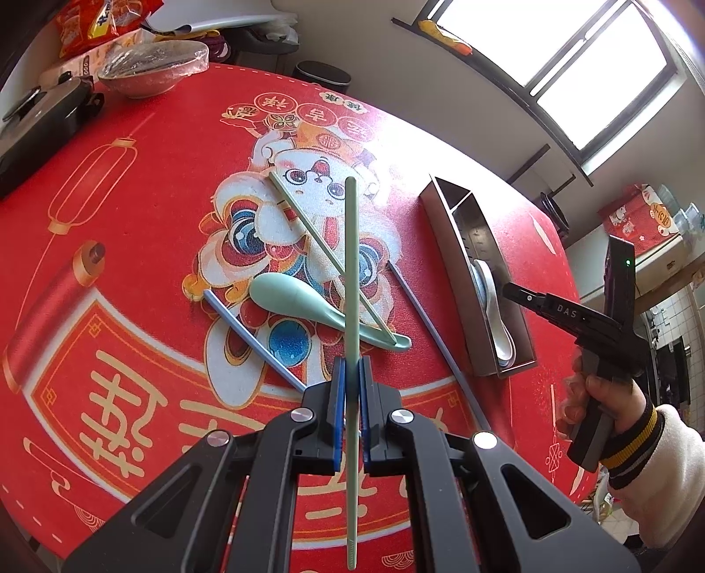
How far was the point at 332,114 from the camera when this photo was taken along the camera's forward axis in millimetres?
390

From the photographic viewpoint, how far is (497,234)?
434 millimetres

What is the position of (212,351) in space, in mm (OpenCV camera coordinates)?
(-104, 44, 182)

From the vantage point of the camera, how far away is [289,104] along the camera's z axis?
14.19 inches

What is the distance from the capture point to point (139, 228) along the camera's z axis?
0.19 m

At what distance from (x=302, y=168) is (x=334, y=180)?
42mm

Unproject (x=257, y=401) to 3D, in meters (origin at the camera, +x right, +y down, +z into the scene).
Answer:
(-0.069, 0.080, 0.181)

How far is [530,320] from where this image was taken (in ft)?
1.22

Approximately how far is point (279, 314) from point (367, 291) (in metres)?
0.09

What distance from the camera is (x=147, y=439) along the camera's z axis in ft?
0.43

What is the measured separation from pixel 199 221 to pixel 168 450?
0.648 ft

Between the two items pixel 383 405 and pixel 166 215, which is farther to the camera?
pixel 166 215

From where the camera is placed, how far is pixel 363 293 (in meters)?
0.26

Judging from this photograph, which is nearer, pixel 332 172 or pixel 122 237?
pixel 122 237

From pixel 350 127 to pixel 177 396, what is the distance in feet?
1.44

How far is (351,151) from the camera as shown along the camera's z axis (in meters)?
0.36

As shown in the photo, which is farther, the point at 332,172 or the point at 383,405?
the point at 332,172

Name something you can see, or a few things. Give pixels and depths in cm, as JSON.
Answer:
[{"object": "red tablecloth", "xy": [132, 221], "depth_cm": 18.9}, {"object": "green chopstick", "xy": [351, 265], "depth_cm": 12.2}, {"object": "green spoon", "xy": [304, 304], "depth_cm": 21.0}]
